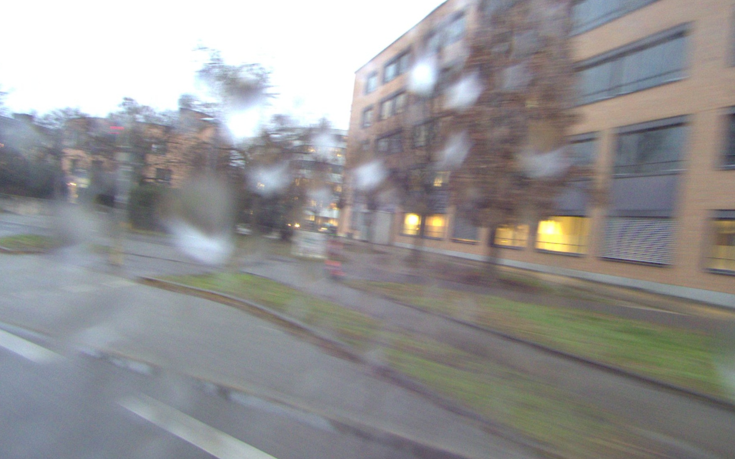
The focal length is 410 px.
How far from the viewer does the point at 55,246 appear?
11.3 m

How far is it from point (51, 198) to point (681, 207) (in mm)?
36436

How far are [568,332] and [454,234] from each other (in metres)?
21.3

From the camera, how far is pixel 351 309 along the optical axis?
7545mm

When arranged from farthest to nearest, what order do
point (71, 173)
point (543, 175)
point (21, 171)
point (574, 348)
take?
point (21, 171)
point (71, 173)
point (543, 175)
point (574, 348)

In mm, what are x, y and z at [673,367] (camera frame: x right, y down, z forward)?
(4238, 1844, 5616)

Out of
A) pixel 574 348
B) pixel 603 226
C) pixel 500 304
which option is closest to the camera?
pixel 574 348

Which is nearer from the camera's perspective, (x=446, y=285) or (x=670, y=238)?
(x=446, y=285)

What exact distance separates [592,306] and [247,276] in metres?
9.29

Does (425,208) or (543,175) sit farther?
(425,208)

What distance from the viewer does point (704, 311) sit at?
489 inches

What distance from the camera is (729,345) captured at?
7.87 metres

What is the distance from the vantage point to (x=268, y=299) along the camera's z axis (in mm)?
7564

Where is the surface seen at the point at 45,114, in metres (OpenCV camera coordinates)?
(-20.13, -6.92, 26.49)

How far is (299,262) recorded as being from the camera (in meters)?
14.4

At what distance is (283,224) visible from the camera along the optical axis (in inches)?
885

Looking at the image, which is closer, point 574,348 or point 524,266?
point 574,348

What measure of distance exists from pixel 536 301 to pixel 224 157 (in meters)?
16.1

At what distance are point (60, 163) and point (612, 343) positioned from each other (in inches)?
1338

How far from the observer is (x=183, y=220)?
20414 mm

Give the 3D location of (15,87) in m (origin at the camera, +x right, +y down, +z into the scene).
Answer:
(-12.89, -4.97, 15.54)

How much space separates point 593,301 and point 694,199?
21.9 feet

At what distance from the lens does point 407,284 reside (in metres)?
12.1
